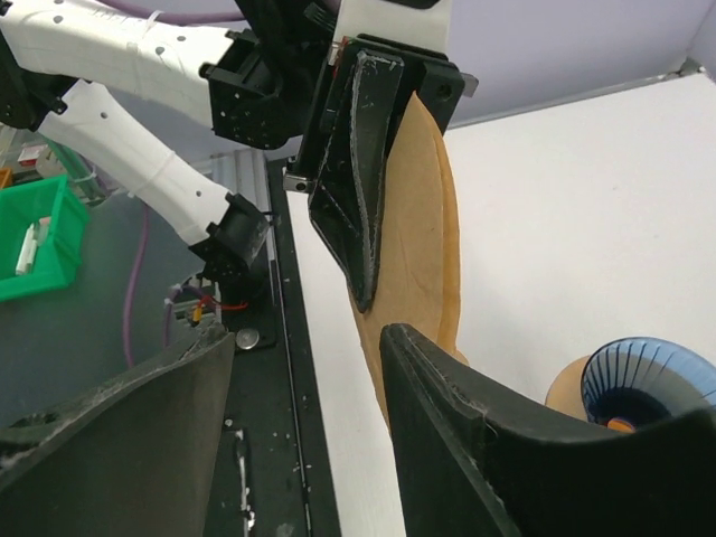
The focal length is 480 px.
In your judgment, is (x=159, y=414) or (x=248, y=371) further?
(x=248, y=371)

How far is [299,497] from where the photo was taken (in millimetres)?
499

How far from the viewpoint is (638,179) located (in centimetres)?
70.5

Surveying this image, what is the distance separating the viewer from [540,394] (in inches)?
21.42

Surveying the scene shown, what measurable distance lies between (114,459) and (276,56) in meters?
0.307

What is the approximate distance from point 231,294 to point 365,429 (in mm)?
240

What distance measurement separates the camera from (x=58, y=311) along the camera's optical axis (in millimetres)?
667

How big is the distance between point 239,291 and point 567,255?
42.5cm

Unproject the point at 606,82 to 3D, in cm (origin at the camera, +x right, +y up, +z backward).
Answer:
(43.2, 32.6, -87.7)

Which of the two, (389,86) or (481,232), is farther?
(481,232)

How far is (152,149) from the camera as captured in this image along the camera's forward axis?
480 mm

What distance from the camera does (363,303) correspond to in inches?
9.42

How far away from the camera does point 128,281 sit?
2.259 feet

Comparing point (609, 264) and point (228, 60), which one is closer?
point (228, 60)

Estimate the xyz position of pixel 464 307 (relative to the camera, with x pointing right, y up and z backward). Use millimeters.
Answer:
(131, -48, -614)

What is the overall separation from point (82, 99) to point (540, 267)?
0.555 meters

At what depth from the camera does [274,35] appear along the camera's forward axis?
0.304m
